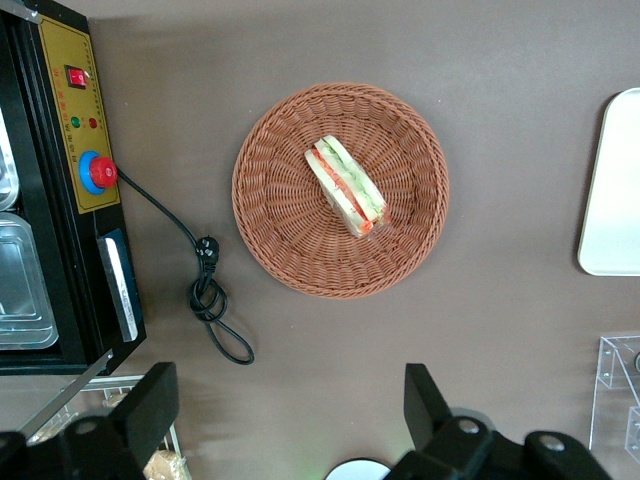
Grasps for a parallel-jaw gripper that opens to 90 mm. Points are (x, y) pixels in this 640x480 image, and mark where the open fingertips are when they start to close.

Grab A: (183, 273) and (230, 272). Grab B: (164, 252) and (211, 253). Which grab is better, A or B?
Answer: A

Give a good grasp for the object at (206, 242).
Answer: [[182, 287], [232, 282]]

